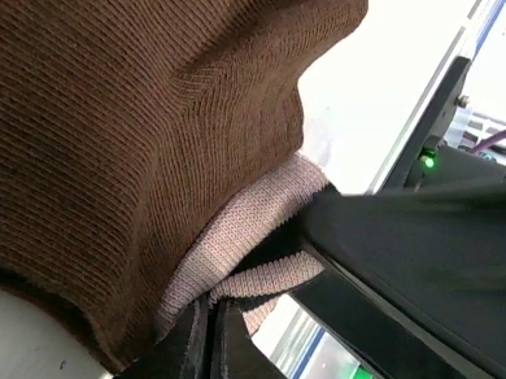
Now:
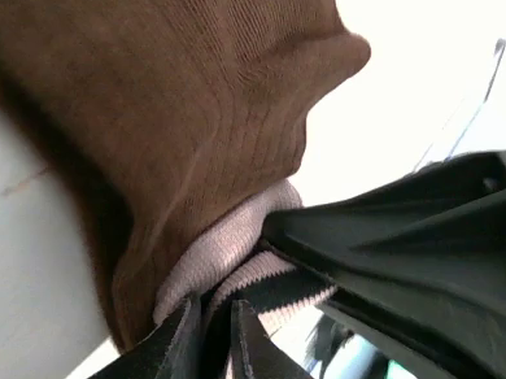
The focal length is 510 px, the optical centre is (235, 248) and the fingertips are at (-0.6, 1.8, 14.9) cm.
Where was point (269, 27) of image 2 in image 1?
[218, 10]
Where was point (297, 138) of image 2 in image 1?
[286, 115]
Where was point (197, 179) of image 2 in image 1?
[156, 212]
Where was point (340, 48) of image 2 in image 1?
[320, 14]
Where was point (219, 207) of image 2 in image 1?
[201, 216]
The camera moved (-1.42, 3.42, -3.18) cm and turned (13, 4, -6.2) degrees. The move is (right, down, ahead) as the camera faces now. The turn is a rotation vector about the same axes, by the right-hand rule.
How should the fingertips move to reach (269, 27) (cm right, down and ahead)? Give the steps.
Same point in image 1: (218, 10)
Lens distortion: small
With the camera's turn undone = (218, 10) rotated by (-13, -4, 6.2) degrees = (203, 137)
Shift in y = 137 - 27 = 110 px
Pixels from centre = 137 - 248 = -111 px
Depth = (focal length * move down - pixels from centre * move ahead) / shift = (510 * 3.42 - (-111) * (-3.18)) / 110 = (1744.2 - 352.98) / 110 = 1391.22 / 110 = 12.6 cm
Right of the camera = (x - centre x) * depth / focal length = (269 - 235) * 12.6 / 510 = 0.8 cm
Down from the camera = (y - centre y) * depth / focal length = (27 - 248) * 12.6 / 510 = -5.5 cm
Offset = (right, down, depth) - fingertips = (0.8, -5.5, 12.6) - (-0.6, 1.8, 14.9) = (1.4, -7.3, -2.3) cm
Is that point where the fingertips would close? no
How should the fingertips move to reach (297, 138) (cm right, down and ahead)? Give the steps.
Same point in image 1: (286, 115)
Lens distortion: small
With the camera's turn undone = (286, 115) rotated by (-13, -4, 6.2) degrees = (257, 238)
Shift in y = 238 - 138 = 100 px
Pixels from centre = 238 - 248 = -10 px
Depth = (focal length * move down - pixels from centre * move ahead) / shift = (510 * 3.42 - (-10) * (-3.18)) / 100 = (1744.2 - 31.8) / 100 = 1712.4 / 100 = 17.1 cm
Right of the camera = (x - centre x) * depth / focal length = (297 - 235) * 17.1 / 510 = 2.1 cm
Down from the camera = (y - centre y) * depth / focal length = (138 - 248) * 17.1 / 510 = -3.7 cm
Offset = (right, down, depth) - fingertips = (2.1, -3.7, 17.1) - (-0.6, 1.8, 14.9) = (2.7, -5.5, 2.2) cm
Is that point where the fingertips would close? no
